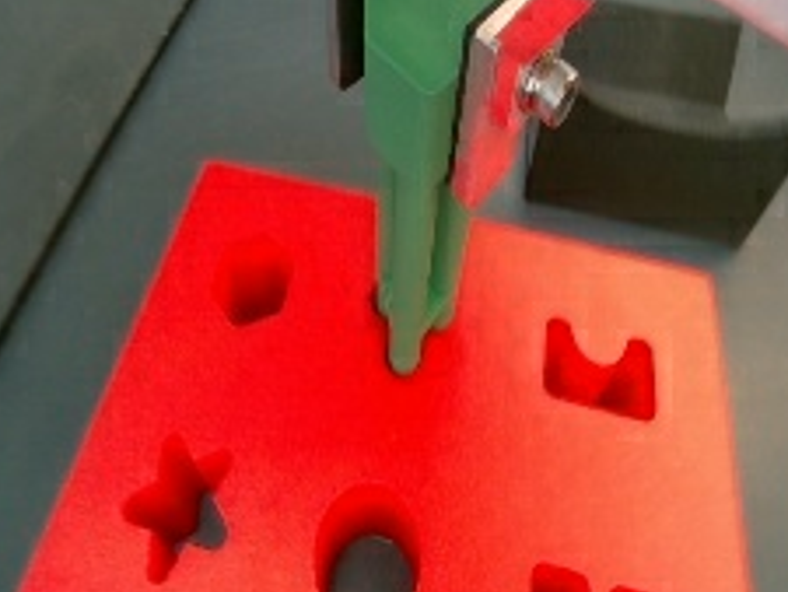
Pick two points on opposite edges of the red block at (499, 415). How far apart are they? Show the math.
Physical span ~ 23.1 cm
Edge pixels: (99, 415), (726, 415)
Apparent span = 726 - 99 = 627 px
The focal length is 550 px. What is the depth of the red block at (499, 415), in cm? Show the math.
Distance from the camera = focal length * physical span / apparent span = 550 * 23.1 / 627 = 20.3 cm
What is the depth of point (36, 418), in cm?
25.3
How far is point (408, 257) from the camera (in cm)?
15.3
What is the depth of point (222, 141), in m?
0.334
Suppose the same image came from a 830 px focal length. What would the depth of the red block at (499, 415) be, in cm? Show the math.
Distance from the camera = focal length * physical span / apparent span = 830 * 23.1 / 627 = 30.6 cm
